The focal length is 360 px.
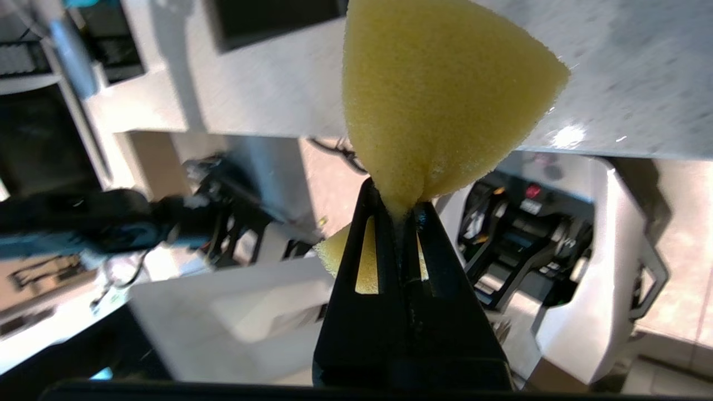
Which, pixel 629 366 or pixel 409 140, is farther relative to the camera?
pixel 629 366

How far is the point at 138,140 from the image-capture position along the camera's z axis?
1144 millimetres

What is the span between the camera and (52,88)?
3.751ft

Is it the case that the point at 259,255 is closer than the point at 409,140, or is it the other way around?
the point at 409,140

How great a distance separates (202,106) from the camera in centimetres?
52.3

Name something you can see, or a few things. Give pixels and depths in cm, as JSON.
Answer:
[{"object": "sponge", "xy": [440, 94], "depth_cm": 9.3}]

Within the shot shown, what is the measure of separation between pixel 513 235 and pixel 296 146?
4.222 ft

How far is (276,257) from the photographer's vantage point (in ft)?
1.70

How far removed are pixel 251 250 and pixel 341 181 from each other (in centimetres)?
123.1

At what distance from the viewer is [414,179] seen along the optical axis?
101mm

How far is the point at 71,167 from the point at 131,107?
667mm

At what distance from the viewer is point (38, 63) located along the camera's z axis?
42.10 inches

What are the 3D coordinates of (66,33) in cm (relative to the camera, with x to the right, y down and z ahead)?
(-72.0, -41.6, 87.9)

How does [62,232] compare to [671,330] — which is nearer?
[62,232]

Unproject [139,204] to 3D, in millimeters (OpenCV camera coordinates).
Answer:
(-315, 3, 514)

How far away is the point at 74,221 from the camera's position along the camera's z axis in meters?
0.44

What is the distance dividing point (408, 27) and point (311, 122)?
0.911 ft

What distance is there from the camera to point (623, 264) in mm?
777
